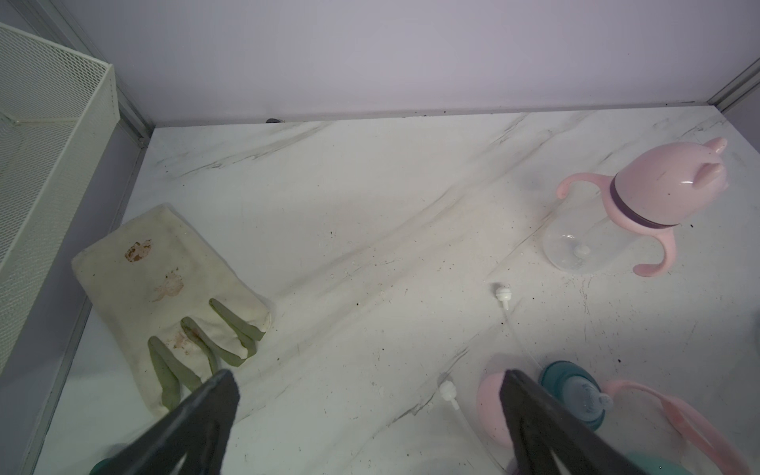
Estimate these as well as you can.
<question>How far is the pink handle at [682, 414] laterally from where the fingertips are (m)? A rough figure will do. Tell me briefly.</question>
<answer>0.33 metres right or so.</answer>
<question>For the pink eared cap at [671, 182], what's the left/right correction for the gripper (m)? A rough figure will do. Tell me briefly.</question>
<answer>Something like 0.26 metres right.</answer>
<question>How much approach distance remains between the fingertips and the pink handle at [682, 414] (m)? A rough figure will do. Tell me briefly.</question>
<answer>That'd be 0.11 metres.</answer>
<question>What is the projected distance from the fingertips to the pink eared cap at [671, 182] along the approach direction (m)? A rough figure will do. Tell me briefly.</question>
<answer>0.17 metres or so.</answer>
<question>In the camera's picture, would you move the gripper up or down to point at the pink handle at [682, 414]? Tell me briefly.</question>
<answer>Shift down, then it points at the pink handle at [682, 414].</answer>
